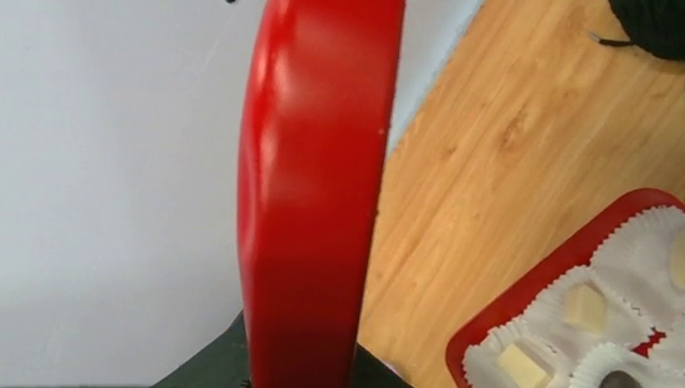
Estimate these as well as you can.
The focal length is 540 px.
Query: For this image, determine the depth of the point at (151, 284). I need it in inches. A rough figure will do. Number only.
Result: 23
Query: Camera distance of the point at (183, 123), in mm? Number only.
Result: 559
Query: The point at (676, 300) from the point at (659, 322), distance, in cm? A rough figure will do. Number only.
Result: 2
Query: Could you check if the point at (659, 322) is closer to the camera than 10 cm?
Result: No.
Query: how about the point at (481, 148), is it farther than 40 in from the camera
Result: No.
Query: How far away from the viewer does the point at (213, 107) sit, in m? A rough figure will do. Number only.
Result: 0.57
